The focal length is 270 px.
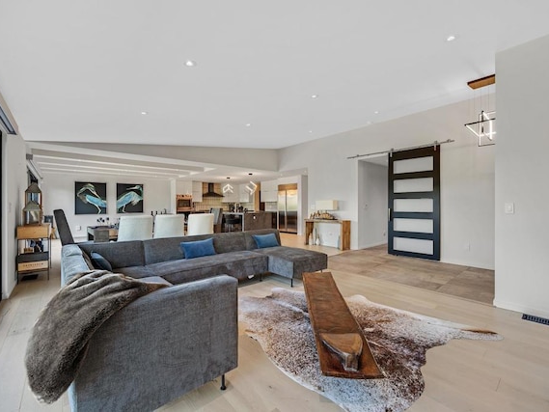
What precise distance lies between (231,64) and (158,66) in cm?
79

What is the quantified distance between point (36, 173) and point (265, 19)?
8594 millimetres

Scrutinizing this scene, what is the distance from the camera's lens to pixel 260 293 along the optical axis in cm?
361

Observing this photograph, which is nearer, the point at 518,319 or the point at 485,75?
the point at 518,319

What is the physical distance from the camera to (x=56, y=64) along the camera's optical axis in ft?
8.66

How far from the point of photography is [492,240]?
192 inches

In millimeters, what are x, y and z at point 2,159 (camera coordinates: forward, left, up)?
(3352, 3429, 582)

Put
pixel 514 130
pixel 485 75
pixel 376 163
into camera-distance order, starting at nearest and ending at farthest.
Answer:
pixel 514 130, pixel 485 75, pixel 376 163

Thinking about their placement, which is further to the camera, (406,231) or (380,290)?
(406,231)

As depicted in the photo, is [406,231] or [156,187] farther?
[156,187]

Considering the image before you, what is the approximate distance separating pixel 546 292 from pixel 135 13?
4777mm

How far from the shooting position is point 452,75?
12.6ft

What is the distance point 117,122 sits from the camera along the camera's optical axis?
14.9 ft

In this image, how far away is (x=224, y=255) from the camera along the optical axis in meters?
4.07

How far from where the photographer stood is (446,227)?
5430 millimetres

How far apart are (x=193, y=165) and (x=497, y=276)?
7096 mm

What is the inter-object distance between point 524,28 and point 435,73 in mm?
1024

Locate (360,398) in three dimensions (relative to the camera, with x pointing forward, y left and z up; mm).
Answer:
(1682, -538, -1206)

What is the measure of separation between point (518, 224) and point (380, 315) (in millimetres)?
1917

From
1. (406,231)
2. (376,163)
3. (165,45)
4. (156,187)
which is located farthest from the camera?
(156,187)

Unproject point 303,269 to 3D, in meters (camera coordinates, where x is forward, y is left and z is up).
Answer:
(3.95, -0.43, -0.94)

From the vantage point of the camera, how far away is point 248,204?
44.7ft

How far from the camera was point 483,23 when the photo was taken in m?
2.64
